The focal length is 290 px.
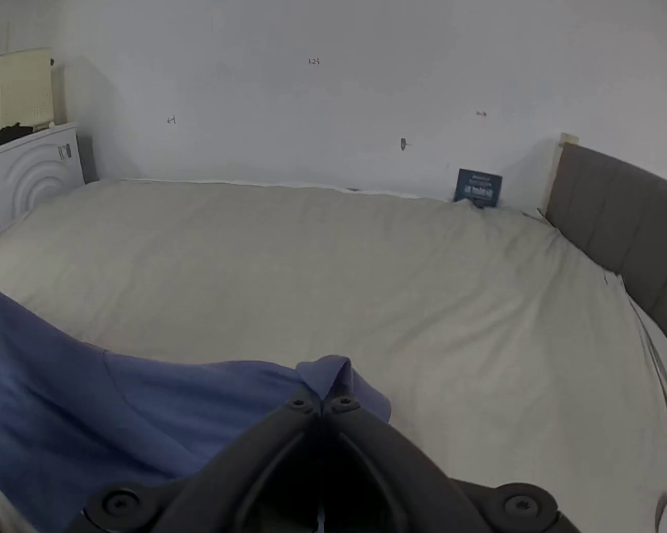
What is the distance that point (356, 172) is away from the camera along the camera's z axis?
1.074m

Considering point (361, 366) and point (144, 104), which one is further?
point (144, 104)

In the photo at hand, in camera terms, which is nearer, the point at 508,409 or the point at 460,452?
the point at 460,452

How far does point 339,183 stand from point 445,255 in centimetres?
62.5

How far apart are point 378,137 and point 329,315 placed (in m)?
0.795

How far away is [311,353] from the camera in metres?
0.372

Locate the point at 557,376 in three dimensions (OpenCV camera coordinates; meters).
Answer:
(0.324, 0.158, 0.322)

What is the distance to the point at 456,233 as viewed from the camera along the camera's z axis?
71.4cm

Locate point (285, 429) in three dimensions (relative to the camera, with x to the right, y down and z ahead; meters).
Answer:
(-0.014, 0.050, 0.079)

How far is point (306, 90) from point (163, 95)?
67.0 cm

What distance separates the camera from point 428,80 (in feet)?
2.801

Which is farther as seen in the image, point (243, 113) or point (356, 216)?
point (243, 113)

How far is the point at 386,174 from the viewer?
1.057 m

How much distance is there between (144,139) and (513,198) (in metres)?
1.663

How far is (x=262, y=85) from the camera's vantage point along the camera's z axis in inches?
37.42

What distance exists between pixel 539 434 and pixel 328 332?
0.316 metres

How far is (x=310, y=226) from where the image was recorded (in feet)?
2.325

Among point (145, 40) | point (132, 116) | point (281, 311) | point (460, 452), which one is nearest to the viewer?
point (460, 452)

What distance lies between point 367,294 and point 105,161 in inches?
64.35

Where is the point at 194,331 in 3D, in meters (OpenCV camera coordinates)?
(-0.201, 0.094, 0.386)

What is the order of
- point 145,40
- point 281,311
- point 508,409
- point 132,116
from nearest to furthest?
point 508,409
point 281,311
point 145,40
point 132,116

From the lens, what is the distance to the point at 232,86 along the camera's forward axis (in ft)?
3.165

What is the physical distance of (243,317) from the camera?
420 millimetres
